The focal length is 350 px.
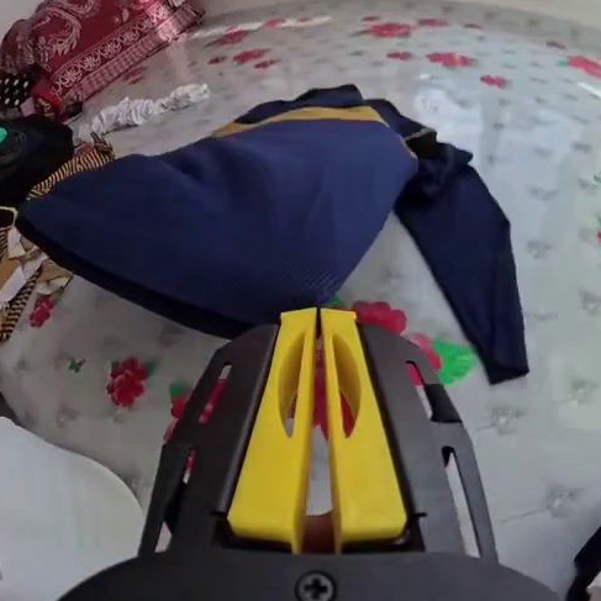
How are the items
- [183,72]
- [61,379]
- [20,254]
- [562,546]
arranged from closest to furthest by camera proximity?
[562,546], [61,379], [20,254], [183,72]

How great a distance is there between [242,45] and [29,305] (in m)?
1.283

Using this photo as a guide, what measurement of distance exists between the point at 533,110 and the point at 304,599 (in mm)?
983

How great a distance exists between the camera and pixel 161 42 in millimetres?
1556

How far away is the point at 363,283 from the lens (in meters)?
0.487

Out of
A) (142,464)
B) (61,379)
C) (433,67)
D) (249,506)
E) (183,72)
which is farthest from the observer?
(183,72)

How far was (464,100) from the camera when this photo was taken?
71.5 cm

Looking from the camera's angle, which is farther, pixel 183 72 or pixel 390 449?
pixel 183 72

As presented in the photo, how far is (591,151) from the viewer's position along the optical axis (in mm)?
561

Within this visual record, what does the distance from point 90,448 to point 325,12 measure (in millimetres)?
1836

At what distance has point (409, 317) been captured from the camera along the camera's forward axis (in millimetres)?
443

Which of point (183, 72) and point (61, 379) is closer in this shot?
point (61, 379)

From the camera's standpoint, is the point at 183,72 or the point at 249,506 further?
the point at 183,72

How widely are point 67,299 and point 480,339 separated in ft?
2.370

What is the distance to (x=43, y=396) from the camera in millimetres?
493

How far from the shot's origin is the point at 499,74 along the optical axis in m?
0.779

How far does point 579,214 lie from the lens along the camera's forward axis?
480mm

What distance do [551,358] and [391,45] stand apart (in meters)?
1.107

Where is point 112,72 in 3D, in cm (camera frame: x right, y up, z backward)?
(-95.8, 118.6, -142.7)

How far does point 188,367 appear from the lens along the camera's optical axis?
0.467 m

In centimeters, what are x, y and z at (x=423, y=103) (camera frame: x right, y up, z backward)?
(29.1, 47.4, -72.8)

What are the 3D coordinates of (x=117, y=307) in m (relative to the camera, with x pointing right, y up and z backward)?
(-0.317, -0.009, -0.555)

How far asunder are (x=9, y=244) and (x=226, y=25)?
1.571m
